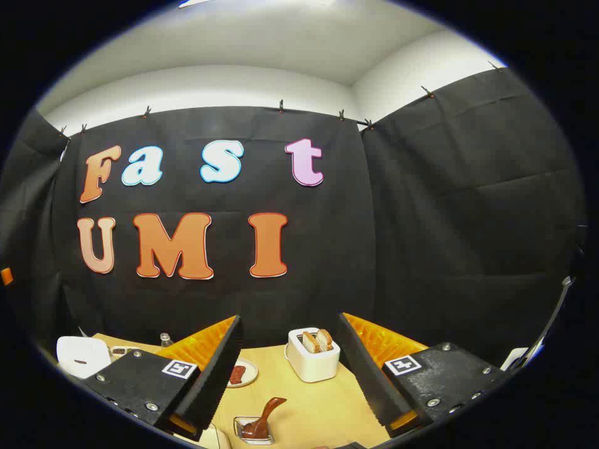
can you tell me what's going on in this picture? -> a two-fingered gripper is held over a wooden table with a white toaster holding bread, a plate and a small dish, in front of black curtains with colourful letters on them.
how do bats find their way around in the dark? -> most of them make high-pitched sounds and listen for the echoes.
Can you tell how far pixel x=189, y=202 is from the camera? Roughly is fine. Write numbers in words. -> seventy-four centimetres
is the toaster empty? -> no, there's bread in it
Work out how far the small round plate at x=247, y=375 is from pixel x=239, y=156. Roughly is fine. Write numbers in words. -> one hundred one centimetres
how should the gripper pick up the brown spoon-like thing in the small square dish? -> by its raised handle
